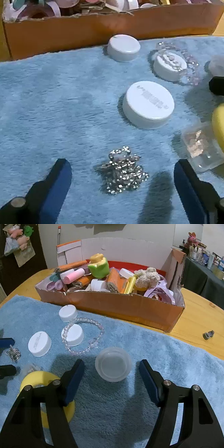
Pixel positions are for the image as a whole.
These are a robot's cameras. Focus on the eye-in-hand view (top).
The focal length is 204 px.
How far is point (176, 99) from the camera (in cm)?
17.2
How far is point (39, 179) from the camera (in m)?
0.113
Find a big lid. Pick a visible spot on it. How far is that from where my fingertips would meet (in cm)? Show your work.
Where the fingertips would meet: pixel (121, 163), depth ≈ 13.1 cm
Big lid: pixel (148, 104), depth ≈ 14.7 cm
Ahead = object depth − fingertip depth = 14.7 − 13.1 = 1.6 cm
Right of the fingertips ≈ 1.9 cm
Down from the fingertips ≈ -3.9 cm
Straight-line distance = √(ahead² + right² + down²) = √(1.6² + 1.9² + (-3.9)²) = 4.6 cm
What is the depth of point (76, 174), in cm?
12.0
